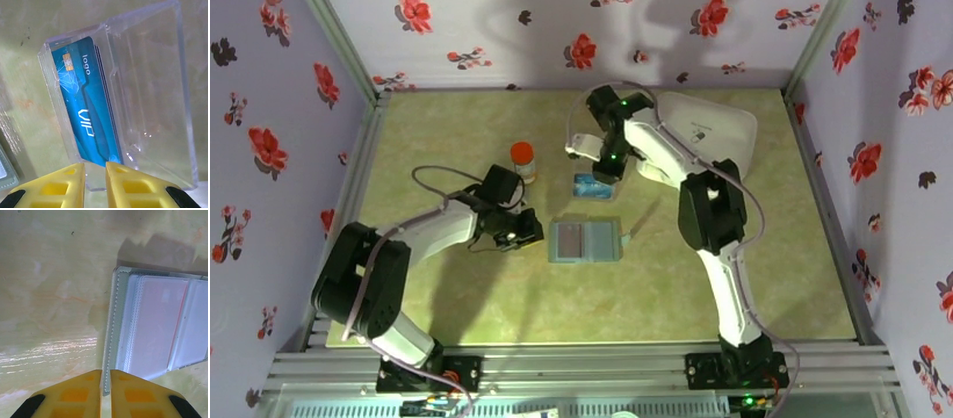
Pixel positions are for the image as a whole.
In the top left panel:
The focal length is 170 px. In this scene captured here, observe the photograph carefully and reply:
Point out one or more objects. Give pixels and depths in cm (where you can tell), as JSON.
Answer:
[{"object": "clear stand", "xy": [143, 86]}, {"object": "teal card", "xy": [84, 101], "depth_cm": 11.2}]

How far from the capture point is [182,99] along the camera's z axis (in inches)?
6.13

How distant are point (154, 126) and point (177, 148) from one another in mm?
34

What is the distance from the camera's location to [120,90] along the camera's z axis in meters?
0.148

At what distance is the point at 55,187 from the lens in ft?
0.230

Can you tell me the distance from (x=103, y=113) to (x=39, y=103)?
0.226ft

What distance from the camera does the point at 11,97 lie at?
0.140m

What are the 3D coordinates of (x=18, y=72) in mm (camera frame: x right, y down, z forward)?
(-72, -27, 136)

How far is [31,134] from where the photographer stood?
0.490 ft

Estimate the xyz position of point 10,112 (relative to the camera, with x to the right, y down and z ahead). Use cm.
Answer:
(-8.3, 0.7, 14.3)

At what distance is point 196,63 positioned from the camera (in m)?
0.149

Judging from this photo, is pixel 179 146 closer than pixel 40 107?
No

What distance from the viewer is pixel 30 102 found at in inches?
5.62

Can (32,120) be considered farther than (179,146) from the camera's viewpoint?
No

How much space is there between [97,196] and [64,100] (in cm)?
11.1

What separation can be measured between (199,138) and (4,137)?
0.183 meters

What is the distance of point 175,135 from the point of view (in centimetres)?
16.4
